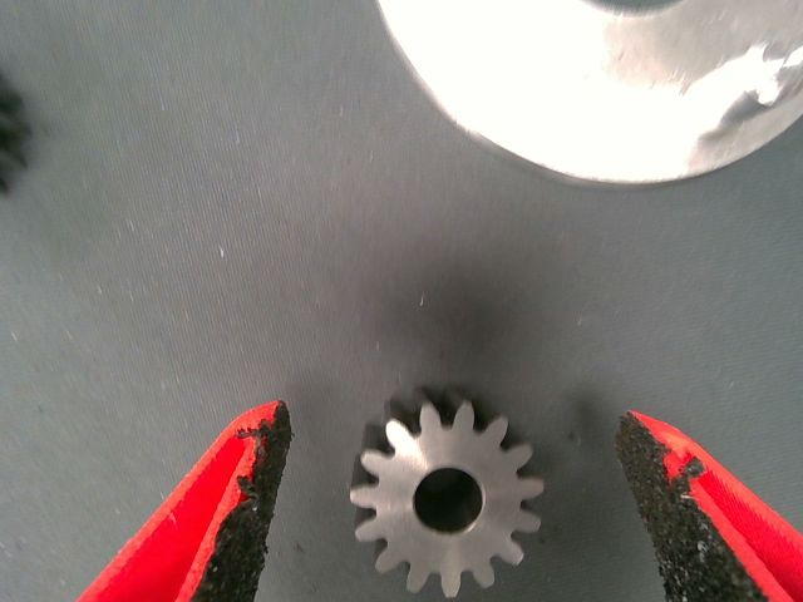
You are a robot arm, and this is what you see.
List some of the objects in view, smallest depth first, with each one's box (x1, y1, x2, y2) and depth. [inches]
- small metal gear: [350, 401, 543, 597]; 4.4 in
- shiny metal ring: [378, 0, 803, 183]; 5.0 in

